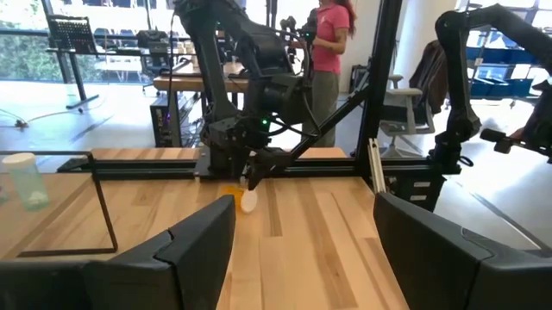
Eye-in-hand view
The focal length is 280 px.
<question>How far to go forward till I'm level with the white cap at [20, 160]? No need to be exact. Answer in a sentence.</question>
<answer>In the gripper's forward direction, the gap from the tips to the white cap at [20, 160] measures 18 centimeters.</answer>
<question>Tell me the sideways offset of the white cap at [20, 160] relative to the end effector. No need to be exact. Answer in a sentence.</question>
<answer>The left-right offset of the white cap at [20, 160] with respect to the end effector is 28 centimeters to the left.</answer>
